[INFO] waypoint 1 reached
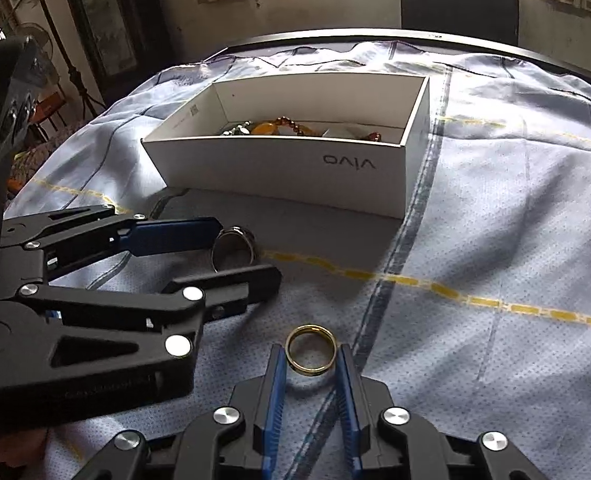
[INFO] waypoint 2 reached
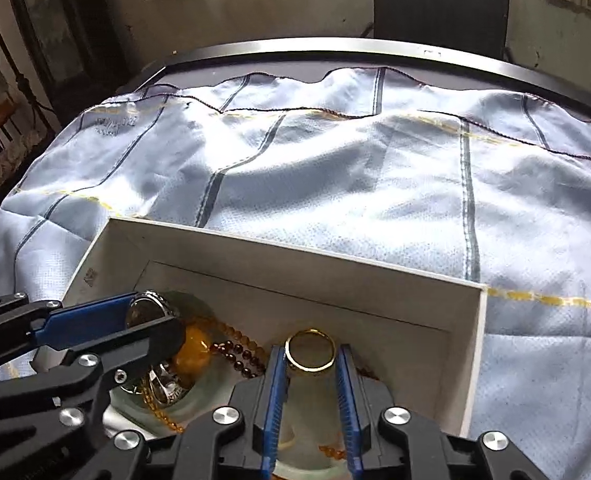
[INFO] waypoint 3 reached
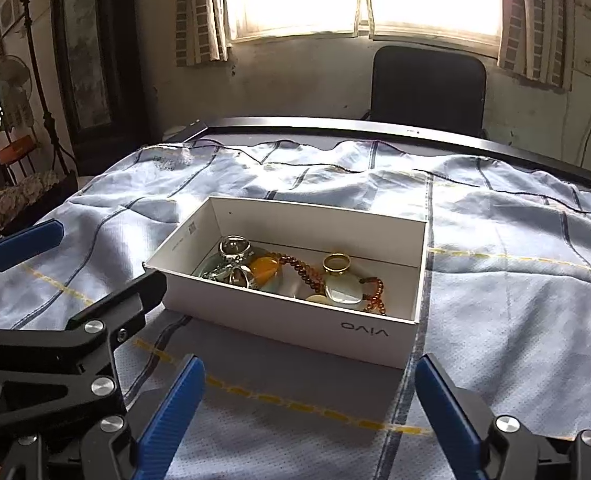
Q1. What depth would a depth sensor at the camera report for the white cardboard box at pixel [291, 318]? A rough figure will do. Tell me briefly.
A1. Depth: 18 cm.

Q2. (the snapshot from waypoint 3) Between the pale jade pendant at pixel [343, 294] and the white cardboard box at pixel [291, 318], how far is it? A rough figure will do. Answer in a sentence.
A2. I get 5 cm.

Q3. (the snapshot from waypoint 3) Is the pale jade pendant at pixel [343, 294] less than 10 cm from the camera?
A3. No

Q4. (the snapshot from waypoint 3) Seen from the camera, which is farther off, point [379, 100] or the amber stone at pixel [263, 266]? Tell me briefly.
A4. Point [379, 100], I'd say.

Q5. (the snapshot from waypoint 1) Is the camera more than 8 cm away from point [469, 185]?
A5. Yes

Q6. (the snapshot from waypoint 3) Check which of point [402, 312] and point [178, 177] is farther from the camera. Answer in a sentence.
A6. That's point [178, 177].

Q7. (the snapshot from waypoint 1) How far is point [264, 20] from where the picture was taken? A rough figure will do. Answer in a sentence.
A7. Point [264, 20] sits about 120 cm away.

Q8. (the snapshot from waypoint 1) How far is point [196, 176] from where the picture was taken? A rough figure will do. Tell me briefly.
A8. About 22 cm.

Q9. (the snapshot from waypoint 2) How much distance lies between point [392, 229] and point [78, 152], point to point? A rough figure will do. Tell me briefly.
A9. Estimated: 38 cm.

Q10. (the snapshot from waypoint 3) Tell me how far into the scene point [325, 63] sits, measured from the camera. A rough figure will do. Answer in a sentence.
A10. It's roughly 116 cm from the lens.

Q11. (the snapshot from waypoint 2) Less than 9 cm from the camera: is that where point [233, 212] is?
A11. No

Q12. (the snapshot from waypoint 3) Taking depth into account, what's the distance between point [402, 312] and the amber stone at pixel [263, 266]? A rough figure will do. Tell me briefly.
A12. Somewhere around 10 cm.

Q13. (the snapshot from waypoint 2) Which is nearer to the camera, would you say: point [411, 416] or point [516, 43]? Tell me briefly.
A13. Point [411, 416], I think.

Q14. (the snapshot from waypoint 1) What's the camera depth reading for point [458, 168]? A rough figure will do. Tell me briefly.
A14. About 18 cm from the camera.

